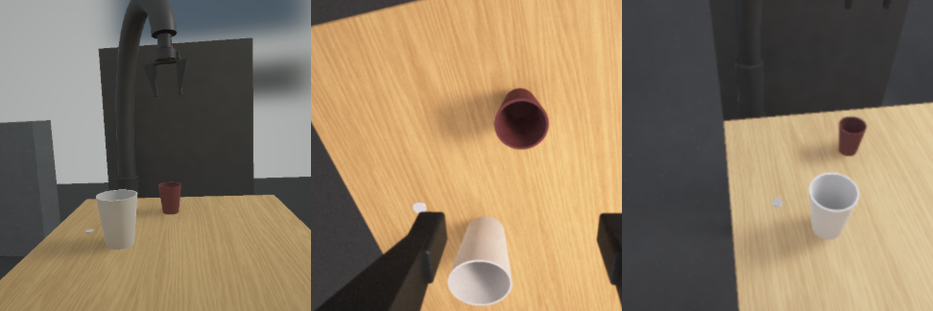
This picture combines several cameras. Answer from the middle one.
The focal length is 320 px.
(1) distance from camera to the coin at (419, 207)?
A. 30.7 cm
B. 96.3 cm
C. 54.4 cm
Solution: C
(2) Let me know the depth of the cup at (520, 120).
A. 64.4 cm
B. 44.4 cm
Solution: B
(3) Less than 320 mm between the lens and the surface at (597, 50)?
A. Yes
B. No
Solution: B
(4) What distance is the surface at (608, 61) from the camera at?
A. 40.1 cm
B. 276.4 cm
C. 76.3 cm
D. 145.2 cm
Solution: A
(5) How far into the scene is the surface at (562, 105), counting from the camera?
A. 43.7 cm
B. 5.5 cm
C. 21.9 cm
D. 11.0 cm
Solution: A
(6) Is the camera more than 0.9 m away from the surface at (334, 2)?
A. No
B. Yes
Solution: B
